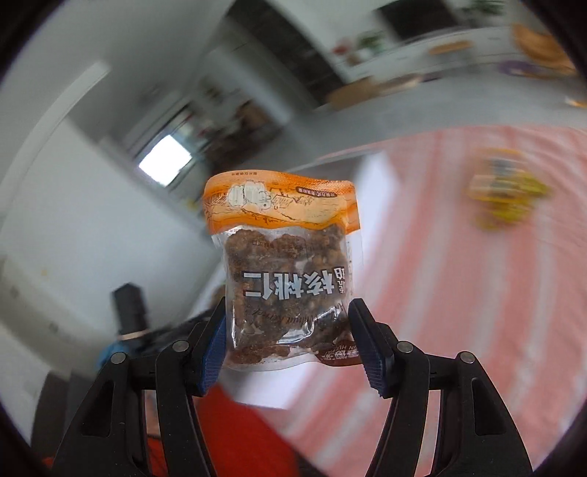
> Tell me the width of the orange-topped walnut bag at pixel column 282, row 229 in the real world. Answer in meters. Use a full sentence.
A gripper closing on the orange-topped walnut bag at pixel column 282, row 229 needs an opening of about 0.060m.
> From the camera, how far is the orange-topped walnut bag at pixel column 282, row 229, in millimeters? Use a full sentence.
The camera sees the orange-topped walnut bag at pixel column 282, row 229 at a depth of 106mm.
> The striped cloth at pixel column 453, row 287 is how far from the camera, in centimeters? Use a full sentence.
In this image, the depth of the striped cloth at pixel column 453, row 287 is roughly 23.7cm.
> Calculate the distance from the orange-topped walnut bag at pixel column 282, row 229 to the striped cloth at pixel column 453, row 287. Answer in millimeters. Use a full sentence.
From the orange-topped walnut bag at pixel column 282, row 229 to the striped cloth at pixel column 453, row 287 it is 260mm.
